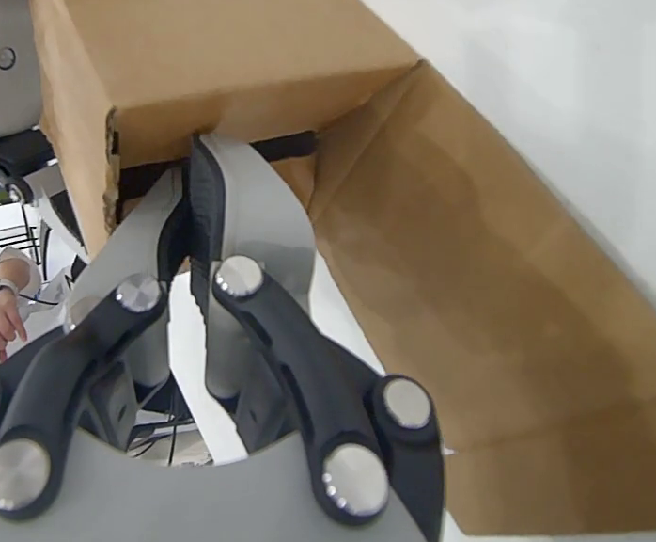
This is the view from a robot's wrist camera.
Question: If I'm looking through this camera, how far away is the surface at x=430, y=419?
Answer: about 77 mm

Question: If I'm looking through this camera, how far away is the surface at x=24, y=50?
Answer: about 120 mm

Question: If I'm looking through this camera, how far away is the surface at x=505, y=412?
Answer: about 130 mm

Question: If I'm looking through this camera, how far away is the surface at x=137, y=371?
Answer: about 82 mm

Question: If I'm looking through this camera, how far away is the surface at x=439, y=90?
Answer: about 109 mm

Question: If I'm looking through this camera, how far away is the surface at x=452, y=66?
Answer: about 104 mm

